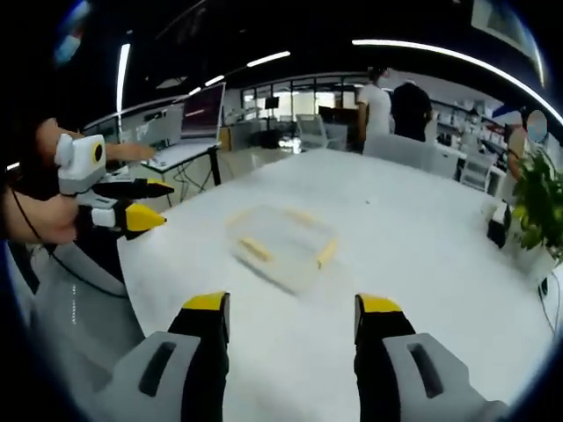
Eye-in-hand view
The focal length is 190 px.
The depth of the spot at (381,134) minus the depth of the spot at (440,238) comes out to 61 centimeters.
Measured from the camera, the closer of the spot at (405,288) and the spot at (339,131) is the spot at (405,288).
The spot at (144,262) sits 32 centimeters from the camera.
Between the spot at (144,262) and the spot at (253,185), the distance is 43 centimeters.
